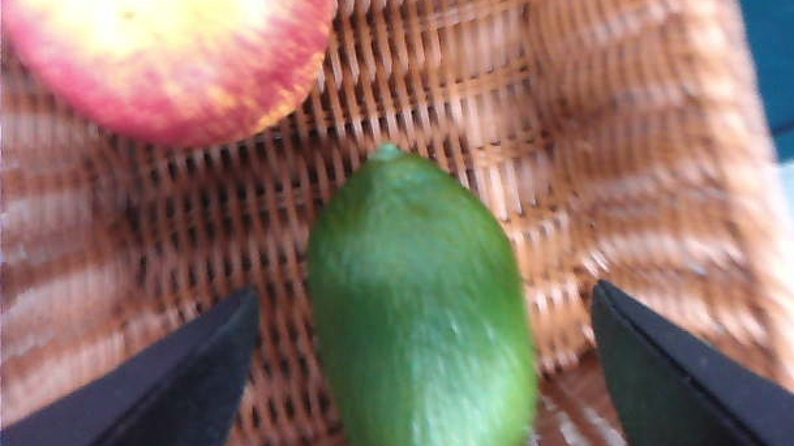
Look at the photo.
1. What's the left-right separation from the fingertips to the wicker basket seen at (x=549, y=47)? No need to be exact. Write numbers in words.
Right four centimetres
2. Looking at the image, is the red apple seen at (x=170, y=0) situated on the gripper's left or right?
Left
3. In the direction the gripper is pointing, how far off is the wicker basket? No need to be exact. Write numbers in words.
Eight centimetres
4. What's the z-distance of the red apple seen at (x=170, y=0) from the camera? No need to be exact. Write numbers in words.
Twelve centimetres
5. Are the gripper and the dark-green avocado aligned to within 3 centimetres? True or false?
True
